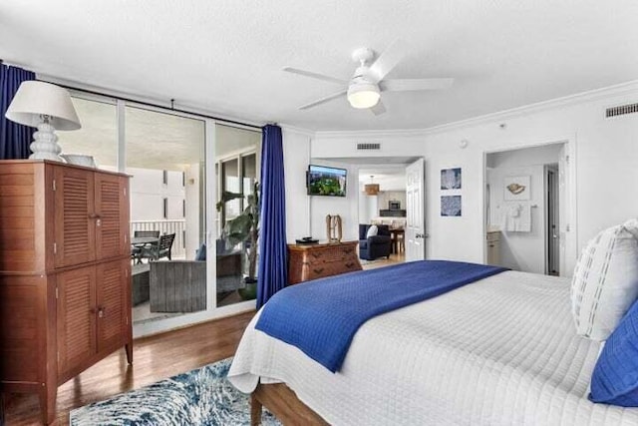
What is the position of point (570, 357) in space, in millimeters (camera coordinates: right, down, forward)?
(893, 513, 1156)

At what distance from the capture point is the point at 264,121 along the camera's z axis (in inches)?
162

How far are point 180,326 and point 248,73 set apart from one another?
8.71ft

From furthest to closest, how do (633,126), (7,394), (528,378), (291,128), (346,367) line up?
(291,128), (633,126), (7,394), (346,367), (528,378)

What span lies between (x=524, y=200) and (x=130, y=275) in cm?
575

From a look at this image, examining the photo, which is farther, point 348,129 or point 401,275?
point 348,129

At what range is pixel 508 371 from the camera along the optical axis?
105 centimetres

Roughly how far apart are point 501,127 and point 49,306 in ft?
14.9

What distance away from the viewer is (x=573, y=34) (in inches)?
83.6

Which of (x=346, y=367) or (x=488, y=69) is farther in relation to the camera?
(x=488, y=69)

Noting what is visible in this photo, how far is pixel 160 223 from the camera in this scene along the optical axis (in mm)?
3666

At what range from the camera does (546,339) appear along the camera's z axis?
130cm

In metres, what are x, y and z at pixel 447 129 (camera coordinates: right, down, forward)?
(1.73, -1.13, 4.39)

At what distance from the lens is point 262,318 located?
1849 millimetres

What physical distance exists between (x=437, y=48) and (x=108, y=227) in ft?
8.96

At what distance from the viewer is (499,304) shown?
1.76m

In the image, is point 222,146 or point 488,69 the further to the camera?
point 222,146

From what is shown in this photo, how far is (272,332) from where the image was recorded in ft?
5.74

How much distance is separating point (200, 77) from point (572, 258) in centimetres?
401

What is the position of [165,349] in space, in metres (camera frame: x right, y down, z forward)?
(-1.38, 1.23, 2.93)

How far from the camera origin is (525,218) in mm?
5395

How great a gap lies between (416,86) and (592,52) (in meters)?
1.35

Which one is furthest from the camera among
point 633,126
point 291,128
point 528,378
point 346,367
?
point 291,128
